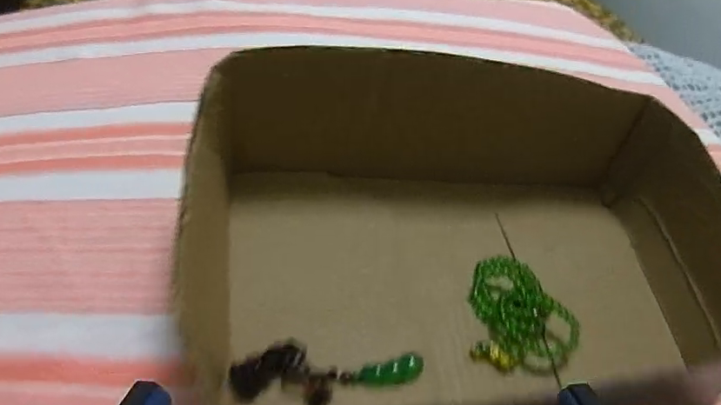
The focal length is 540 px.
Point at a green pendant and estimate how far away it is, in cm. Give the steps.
Position in the image: (405, 368)
Endpoints: (357, 383), (422, 363)
Size in pixels = √((422 − 357)² + (383 − 363)²) = 68 px
Physical size ≈ 3.1 cm
Distance from the camera = focal length × physical size ÷ size in pixels = 540 × 3.1 ÷ 68 = 24.6 cm
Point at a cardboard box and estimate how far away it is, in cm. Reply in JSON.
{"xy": [352, 184], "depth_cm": 31.3}
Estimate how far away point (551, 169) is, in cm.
33.9
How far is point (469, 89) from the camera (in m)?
0.286
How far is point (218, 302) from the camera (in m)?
0.224
